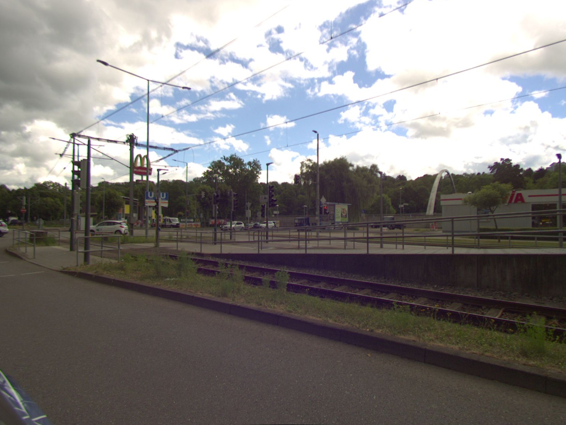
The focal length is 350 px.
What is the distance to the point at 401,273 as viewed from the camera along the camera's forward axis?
30.9ft

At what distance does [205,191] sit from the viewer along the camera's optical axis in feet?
232

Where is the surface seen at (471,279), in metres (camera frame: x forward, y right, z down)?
(8.23, 4.45, 1.52)

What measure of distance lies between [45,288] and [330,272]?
7.47 m

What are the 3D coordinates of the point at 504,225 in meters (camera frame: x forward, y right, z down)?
(35.46, 22.57, 1.28)

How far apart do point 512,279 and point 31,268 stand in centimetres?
1392

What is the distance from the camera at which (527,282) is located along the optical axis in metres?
7.49

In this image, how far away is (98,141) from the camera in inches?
1024

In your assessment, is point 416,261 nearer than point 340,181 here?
Yes

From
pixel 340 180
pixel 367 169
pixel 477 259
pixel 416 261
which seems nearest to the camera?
pixel 477 259

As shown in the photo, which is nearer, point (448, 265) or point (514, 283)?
point (514, 283)

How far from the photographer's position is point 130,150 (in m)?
27.5

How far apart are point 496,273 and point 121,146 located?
26527 millimetres

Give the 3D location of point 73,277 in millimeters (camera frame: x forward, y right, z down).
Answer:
(9539, -5571, 1696)

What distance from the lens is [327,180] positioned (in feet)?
216

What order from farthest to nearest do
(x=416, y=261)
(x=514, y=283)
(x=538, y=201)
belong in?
1. (x=538, y=201)
2. (x=416, y=261)
3. (x=514, y=283)

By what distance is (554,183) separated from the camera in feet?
234

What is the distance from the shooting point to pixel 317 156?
3822 centimetres

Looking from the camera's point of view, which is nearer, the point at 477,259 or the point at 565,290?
the point at 565,290

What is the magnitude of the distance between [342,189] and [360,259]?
56598mm

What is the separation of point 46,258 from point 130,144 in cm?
1488

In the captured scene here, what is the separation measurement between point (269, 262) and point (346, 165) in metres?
55.9

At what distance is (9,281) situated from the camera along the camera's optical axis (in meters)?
9.28
